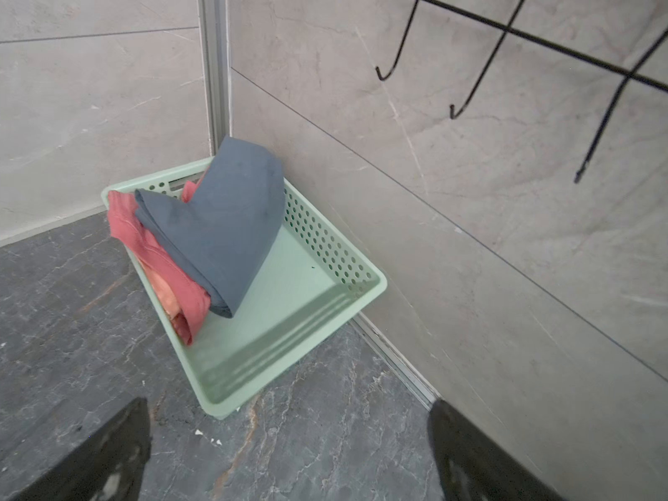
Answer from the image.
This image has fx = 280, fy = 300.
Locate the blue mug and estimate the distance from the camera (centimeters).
Not in view
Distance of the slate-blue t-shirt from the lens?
Approximately 32.9 cm
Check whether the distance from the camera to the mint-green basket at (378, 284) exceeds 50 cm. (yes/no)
No
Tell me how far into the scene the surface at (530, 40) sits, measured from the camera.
Approximately 22.9 cm
